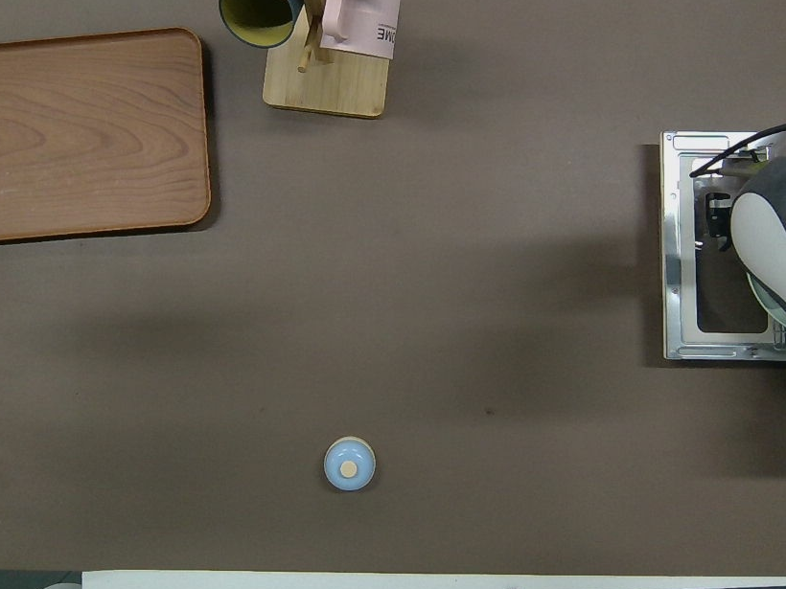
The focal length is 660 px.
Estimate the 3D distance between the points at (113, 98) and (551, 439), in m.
0.72
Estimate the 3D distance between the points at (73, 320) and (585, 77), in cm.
74.2
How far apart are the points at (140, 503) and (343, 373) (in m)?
0.30
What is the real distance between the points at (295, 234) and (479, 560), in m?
0.47
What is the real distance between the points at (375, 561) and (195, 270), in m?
0.43
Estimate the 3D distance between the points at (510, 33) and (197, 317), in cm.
56.1
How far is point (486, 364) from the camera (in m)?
0.84
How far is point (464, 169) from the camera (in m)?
0.87
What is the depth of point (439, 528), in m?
0.82
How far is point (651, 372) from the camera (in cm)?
84.2
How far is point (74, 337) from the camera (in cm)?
83.9
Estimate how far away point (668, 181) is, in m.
0.83
